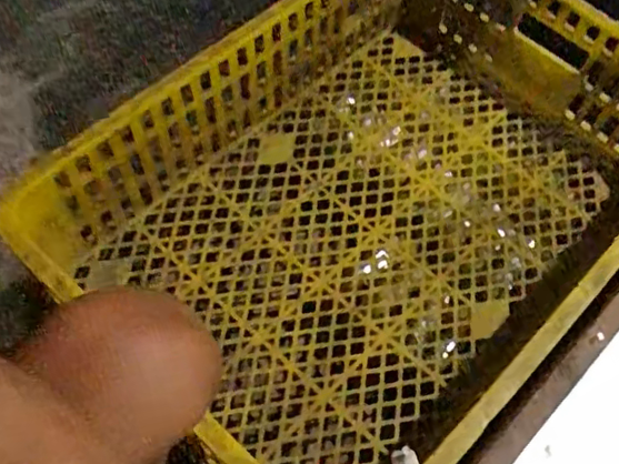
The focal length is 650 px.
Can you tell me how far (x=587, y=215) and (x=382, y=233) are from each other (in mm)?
247

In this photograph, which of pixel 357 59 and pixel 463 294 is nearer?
pixel 463 294

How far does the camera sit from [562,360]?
1.593 feet

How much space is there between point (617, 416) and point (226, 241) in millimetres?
419

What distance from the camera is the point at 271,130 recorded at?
82.1 centimetres

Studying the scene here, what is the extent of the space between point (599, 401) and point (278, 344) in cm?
29.9

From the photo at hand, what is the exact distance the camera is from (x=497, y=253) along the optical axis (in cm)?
72.5

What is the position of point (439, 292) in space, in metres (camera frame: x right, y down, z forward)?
(0.139, 0.065, 0.692)

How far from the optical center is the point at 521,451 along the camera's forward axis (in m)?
0.446

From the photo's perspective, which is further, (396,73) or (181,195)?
(396,73)

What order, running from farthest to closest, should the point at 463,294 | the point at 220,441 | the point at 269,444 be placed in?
the point at 463,294 → the point at 269,444 → the point at 220,441

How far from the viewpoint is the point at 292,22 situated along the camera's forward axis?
2.435 ft

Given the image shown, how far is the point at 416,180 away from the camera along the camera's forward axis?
77.2 cm

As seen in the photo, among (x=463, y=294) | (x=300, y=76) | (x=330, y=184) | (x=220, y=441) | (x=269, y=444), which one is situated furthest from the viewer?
(x=300, y=76)

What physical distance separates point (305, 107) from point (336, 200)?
0.542 feet

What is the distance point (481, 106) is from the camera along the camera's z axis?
841 mm

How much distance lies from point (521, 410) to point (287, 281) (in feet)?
0.971

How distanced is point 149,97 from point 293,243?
208mm

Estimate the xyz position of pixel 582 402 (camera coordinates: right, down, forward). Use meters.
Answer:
(0.203, 0.127, 0.471)

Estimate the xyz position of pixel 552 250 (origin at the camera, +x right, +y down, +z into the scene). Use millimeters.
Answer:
(273, 21, 731)

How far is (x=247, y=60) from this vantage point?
2.265 feet

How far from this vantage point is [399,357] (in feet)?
2.101

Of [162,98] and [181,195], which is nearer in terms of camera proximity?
[162,98]
